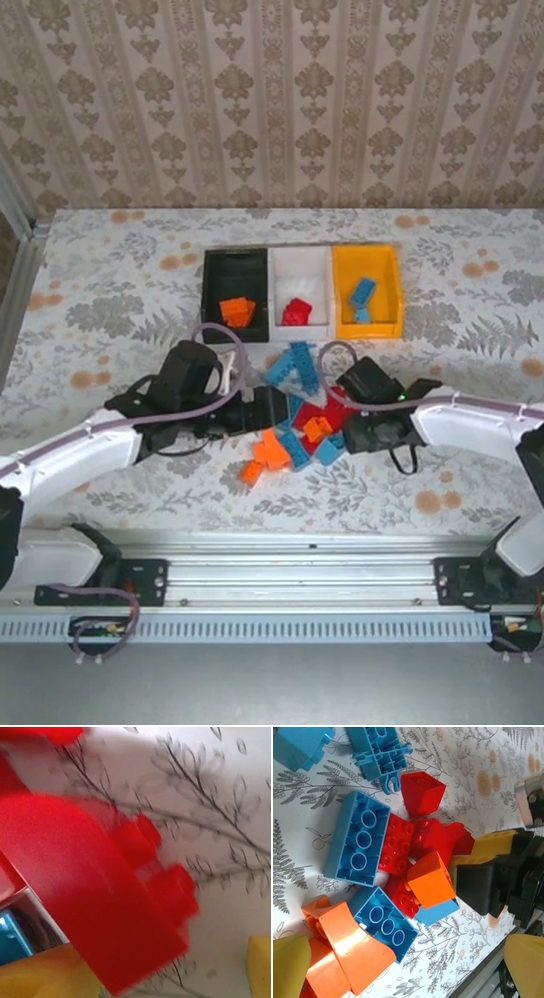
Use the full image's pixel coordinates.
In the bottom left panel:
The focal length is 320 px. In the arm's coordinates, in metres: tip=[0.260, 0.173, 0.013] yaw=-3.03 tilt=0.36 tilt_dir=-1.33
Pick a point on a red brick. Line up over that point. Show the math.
Red brick: pixel (87, 881)
Where the gripper would land: (174, 947)
Error right in the picture ≈ -0.015 m
Error up in the picture ≈ 0.029 m
Picture right, in the arm's axes = (cos(yaw), sin(yaw)) = (cos(-3.03), sin(-3.03)) = (-0.994, -0.111)
Picture up, in the arm's axes = (-sin(yaw), cos(yaw)) = (0.111, -0.994)
Move = error right × picture right + error up × picture up = -0.015 × (-0.994, -0.111) + 0.029 × (0.111, -0.994) = (0.018, -0.027) m
Goal = tip + move = (0.260, 0.173) + (0.018, -0.027) = (0.278, 0.146) m
Length of the move = √(0.018² + (-0.027)²) = 0.032 m
Already lined up (within 0.02 m)? 0.032 ≥ 0.02, so no
